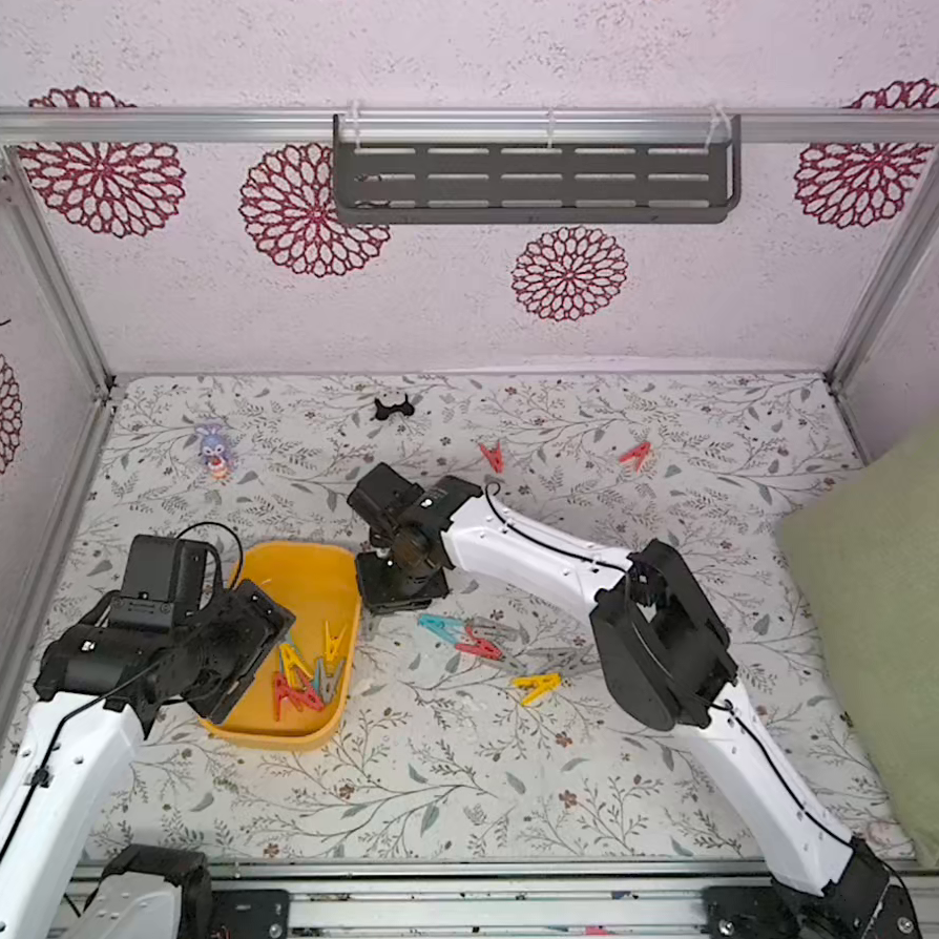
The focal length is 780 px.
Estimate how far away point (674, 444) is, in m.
1.158
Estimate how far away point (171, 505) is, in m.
1.090
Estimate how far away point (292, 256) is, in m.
1.120
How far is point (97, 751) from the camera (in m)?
0.490
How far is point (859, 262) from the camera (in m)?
1.134
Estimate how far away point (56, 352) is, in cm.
117.7
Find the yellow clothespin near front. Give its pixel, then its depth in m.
(536, 687), 0.913 m
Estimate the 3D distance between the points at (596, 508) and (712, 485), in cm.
17.5
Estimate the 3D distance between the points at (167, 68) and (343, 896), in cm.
92.9
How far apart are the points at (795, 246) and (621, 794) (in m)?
0.786
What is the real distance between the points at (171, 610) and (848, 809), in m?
0.731
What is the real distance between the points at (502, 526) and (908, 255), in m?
0.786
